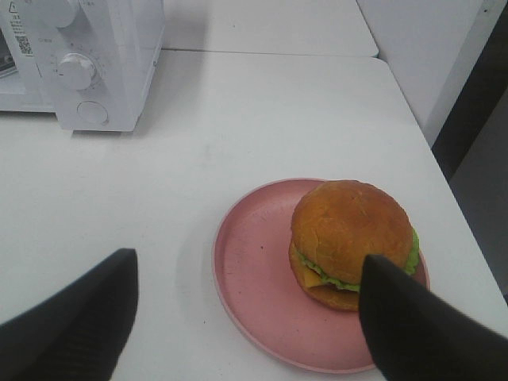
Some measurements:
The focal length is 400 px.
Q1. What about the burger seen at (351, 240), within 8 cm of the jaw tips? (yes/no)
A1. no

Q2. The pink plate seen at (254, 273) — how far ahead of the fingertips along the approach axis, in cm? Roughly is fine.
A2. 22

